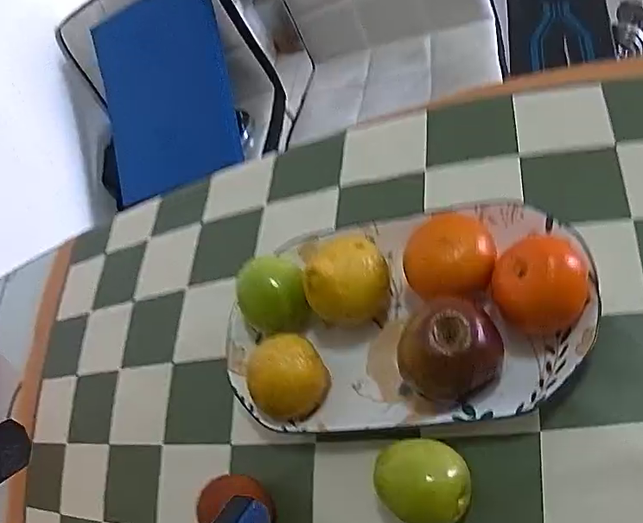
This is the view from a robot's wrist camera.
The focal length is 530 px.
* **extra depth of the point at column 195, row 16 over the point at column 471, row 309:** 66.9 cm
* **lens-to-point at column 495, row 318 distance:** 34.0 cm
* **the point at column 79, row 418 camera range:** 52.1 cm
